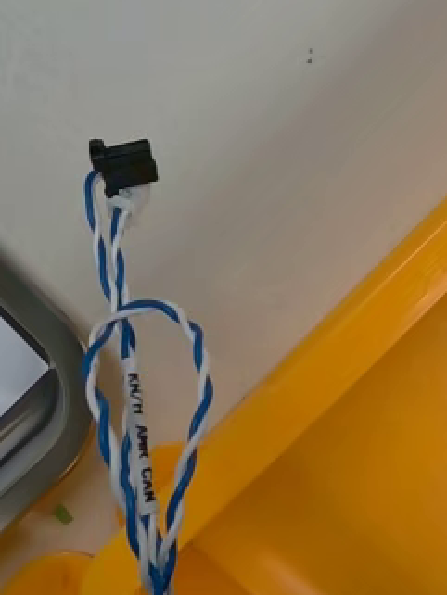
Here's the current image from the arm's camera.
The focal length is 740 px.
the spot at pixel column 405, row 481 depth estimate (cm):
28
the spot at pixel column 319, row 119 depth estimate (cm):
26
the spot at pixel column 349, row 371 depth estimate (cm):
20
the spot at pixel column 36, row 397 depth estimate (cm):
26
